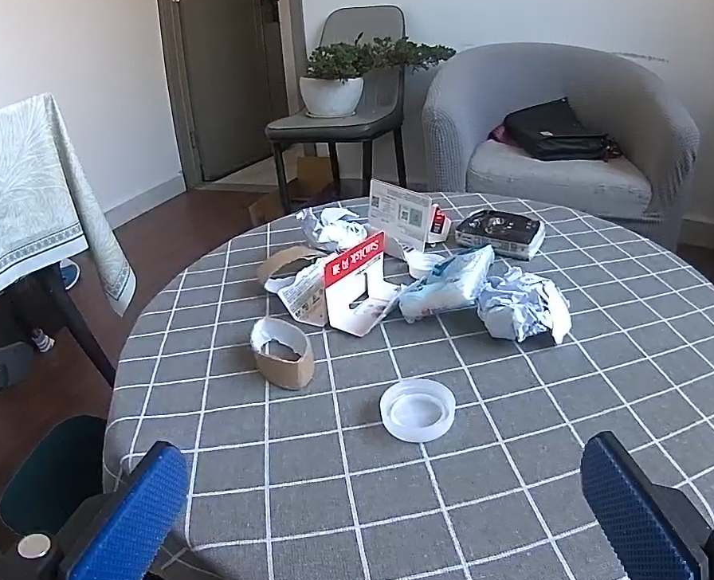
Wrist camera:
Along the camera's viewing axis, the spot at 142,218 is two hundred twenty-eight centimetres out.
Of the spot at 284,234 and the spot at 449,129, the lower depth value goes to the spot at 284,234.
A straight line from the spot at 284,234 to the spot at 449,129 would be seventy-six centimetres long.
Subtracting the depth of the spot at 494,443 from that of the spot at 205,0 gives two hundred three centimetres.
From the lens, the spot at 694,400 is about twenty-four centimetres away.
Looking through the camera, the spot at 454,56 is about one hundred thirty-nine centimetres away.
As the crow flies, the spot at 694,400 to the spot at 142,218 is two hundred forty-five centimetres.
